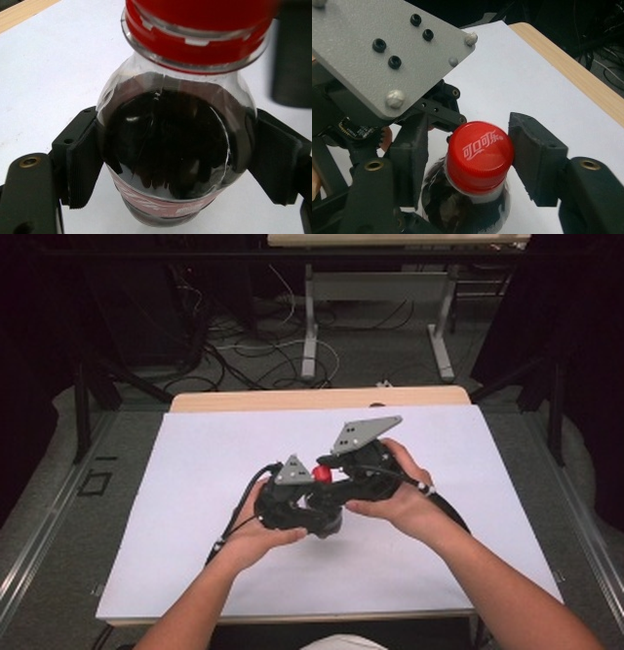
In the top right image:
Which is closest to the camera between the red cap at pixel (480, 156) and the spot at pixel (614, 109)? the red cap at pixel (480, 156)
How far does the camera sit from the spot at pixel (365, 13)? 5.8 centimetres
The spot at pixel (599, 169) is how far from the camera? 8.2 centimetres
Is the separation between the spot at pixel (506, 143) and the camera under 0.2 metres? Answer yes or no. yes
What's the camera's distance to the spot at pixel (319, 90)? 7.6 centimetres
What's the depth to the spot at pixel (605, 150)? 37.3 centimetres
